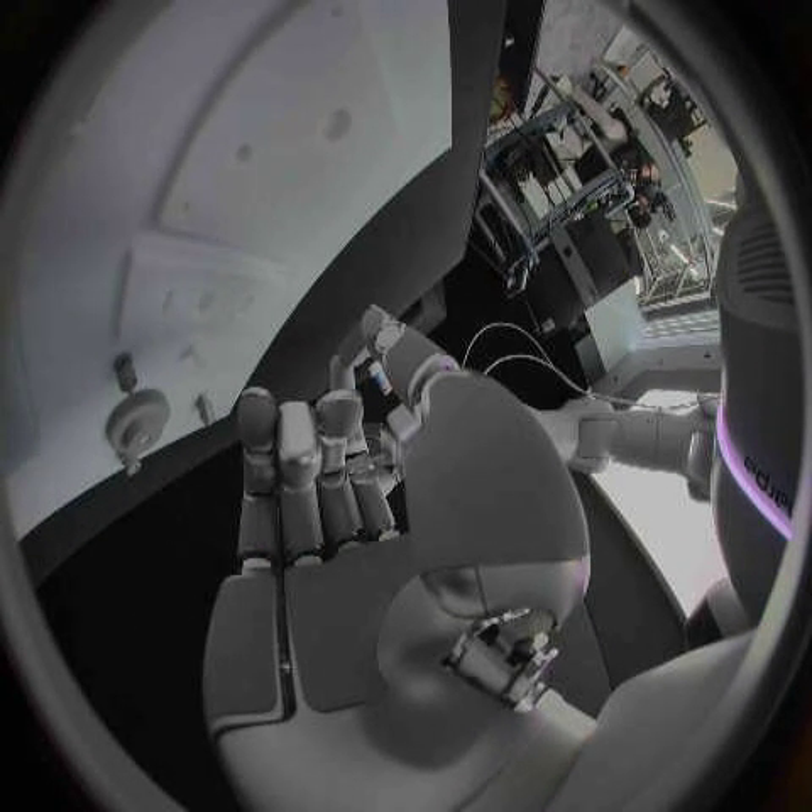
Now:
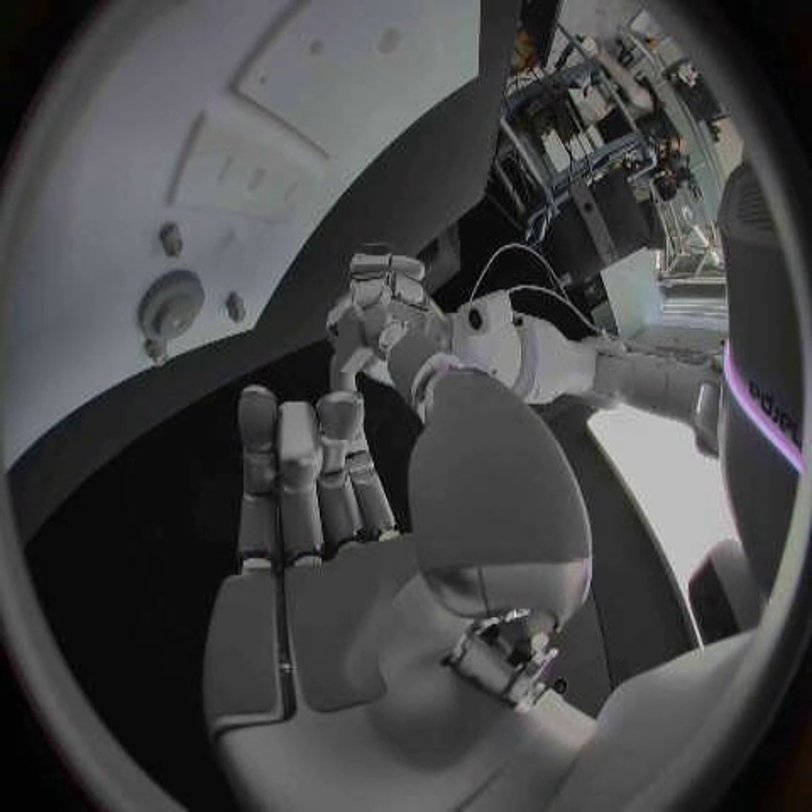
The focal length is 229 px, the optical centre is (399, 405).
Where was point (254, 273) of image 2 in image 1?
[221, 375]
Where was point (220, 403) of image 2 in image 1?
[203, 469]
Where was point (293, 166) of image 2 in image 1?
[245, 279]
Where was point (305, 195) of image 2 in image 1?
[266, 300]
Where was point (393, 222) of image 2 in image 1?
[371, 298]
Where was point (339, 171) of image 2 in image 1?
[302, 269]
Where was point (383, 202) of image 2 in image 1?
[358, 283]
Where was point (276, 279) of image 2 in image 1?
[247, 375]
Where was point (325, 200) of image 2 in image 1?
[291, 298]
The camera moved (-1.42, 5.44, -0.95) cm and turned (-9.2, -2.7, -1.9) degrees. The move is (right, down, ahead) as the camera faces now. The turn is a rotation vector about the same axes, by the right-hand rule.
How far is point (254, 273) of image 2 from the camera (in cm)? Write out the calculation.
Match in image 1: (221, 375)
Lens distortion: too large to triangulate
Estimated depth ≈ 20.4 cm
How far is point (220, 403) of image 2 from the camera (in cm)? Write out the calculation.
Match in image 1: (203, 469)
Lens distortion: too large to triangulate
Estimated depth ≈ 61.5 cm
